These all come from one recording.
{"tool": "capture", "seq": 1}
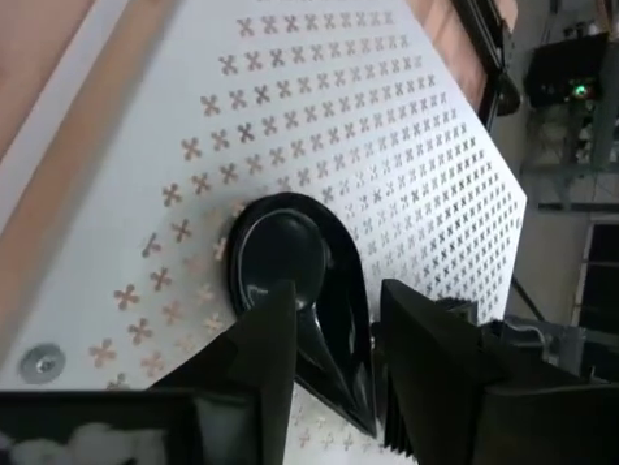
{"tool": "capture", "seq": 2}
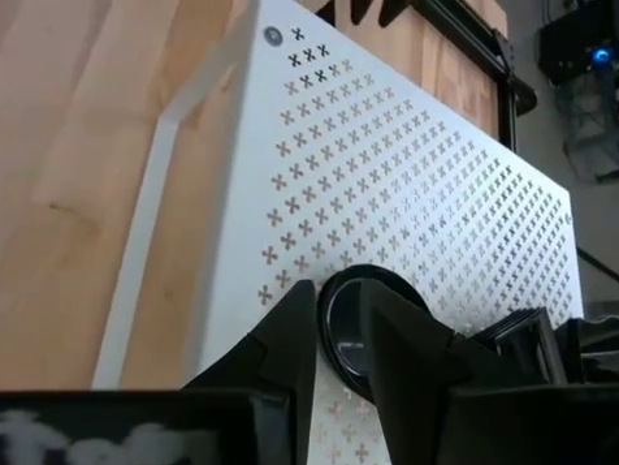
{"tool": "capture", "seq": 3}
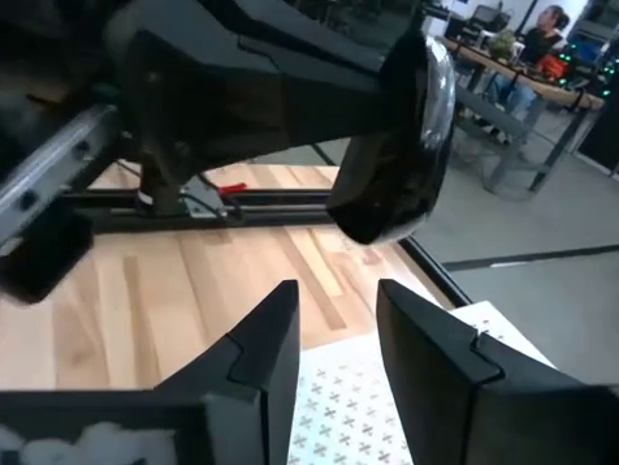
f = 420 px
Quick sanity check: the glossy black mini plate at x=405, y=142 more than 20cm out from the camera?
No.
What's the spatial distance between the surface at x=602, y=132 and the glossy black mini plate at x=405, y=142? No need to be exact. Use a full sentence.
The distance of the surface at x=602, y=132 from the glossy black mini plate at x=405, y=142 is about 485cm.
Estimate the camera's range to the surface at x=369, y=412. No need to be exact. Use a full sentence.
The camera sees the surface at x=369, y=412 at a depth of 24cm.
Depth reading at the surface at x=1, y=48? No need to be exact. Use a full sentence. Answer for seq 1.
The range from the camera to the surface at x=1, y=48 is 22cm.
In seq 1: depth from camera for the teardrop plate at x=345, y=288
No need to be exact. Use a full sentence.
The distance from the camera to the teardrop plate at x=345, y=288 comes out to 16cm.
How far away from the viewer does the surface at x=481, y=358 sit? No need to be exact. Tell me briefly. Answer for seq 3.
The surface at x=481, y=358 lies at roughly 7cm from the camera.
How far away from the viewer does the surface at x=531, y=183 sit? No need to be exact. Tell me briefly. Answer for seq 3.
The surface at x=531, y=183 lies at roughly 360cm from the camera.
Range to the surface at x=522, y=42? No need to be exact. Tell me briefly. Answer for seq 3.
The surface at x=522, y=42 is at a depth of 322cm.
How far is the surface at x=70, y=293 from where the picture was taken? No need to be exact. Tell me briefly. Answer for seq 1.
Measured from the camera, the surface at x=70, y=293 is 11cm away.
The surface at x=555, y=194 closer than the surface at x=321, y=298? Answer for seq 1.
No.
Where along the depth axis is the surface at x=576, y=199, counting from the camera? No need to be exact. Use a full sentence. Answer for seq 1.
The distance from the camera to the surface at x=576, y=199 comes out to 343cm.
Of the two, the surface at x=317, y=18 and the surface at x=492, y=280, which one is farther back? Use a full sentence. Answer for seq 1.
Seen from the camera, of the surface at x=317, y=18 and the surface at x=492, y=280 the further one is the surface at x=492, y=280.
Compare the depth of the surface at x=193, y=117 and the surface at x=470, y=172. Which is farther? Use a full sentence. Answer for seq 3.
Of the pair the surface at x=193, y=117 and the surface at x=470, y=172, the one farther out is the surface at x=470, y=172.
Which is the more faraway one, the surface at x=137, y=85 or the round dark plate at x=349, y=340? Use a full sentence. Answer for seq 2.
Of the surface at x=137, y=85 and the round dark plate at x=349, y=340, the one farther from the camera is the surface at x=137, y=85.
